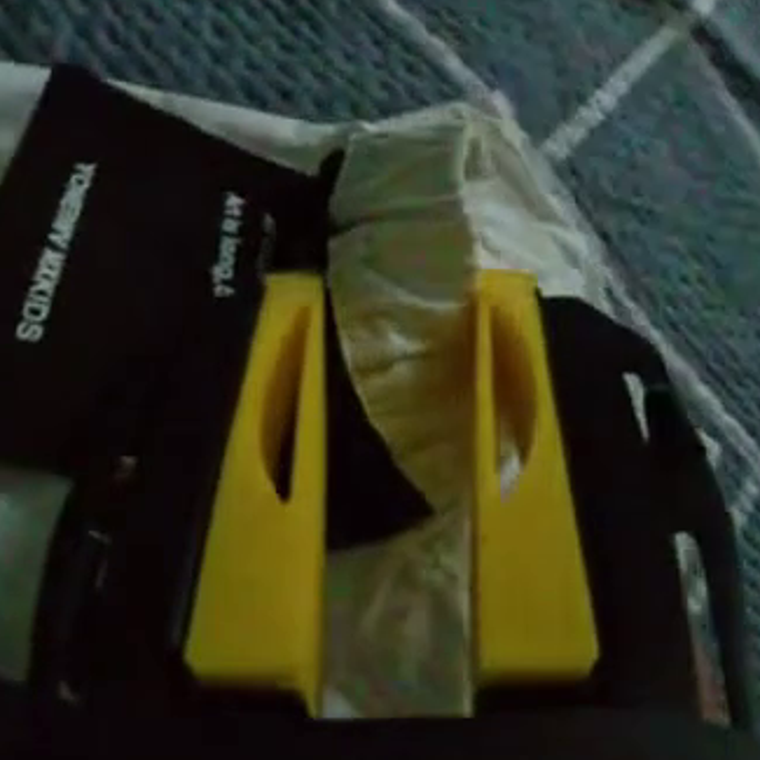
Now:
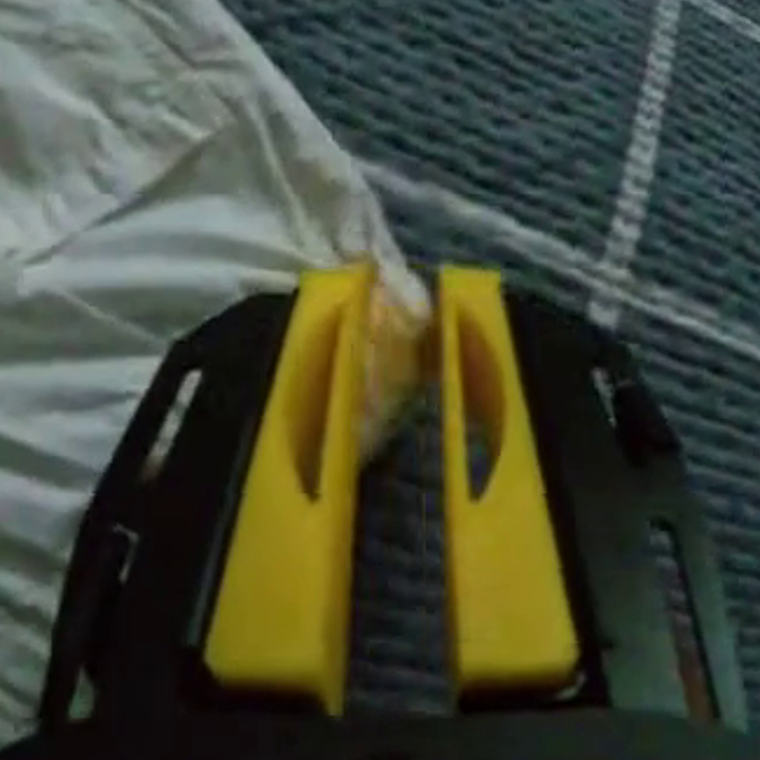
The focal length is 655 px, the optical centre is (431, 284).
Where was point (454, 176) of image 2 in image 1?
[699, 362]
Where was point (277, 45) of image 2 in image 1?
[623, 223]
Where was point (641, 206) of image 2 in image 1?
out of view
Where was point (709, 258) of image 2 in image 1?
out of view
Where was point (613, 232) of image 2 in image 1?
out of view
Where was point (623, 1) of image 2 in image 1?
out of view
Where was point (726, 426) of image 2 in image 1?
out of view
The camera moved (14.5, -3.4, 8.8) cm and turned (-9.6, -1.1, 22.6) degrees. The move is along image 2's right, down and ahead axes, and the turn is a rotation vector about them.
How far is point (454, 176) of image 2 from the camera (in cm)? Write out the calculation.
Same point in image 1: (699, 362)
Lens distortion: too large to triangulate
Depth by eye ≈ 26.5 cm
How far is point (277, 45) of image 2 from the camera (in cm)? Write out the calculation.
Same point in image 1: (623, 223)
Lens distortion: too large to triangulate
Depth by eye ≈ 25.5 cm
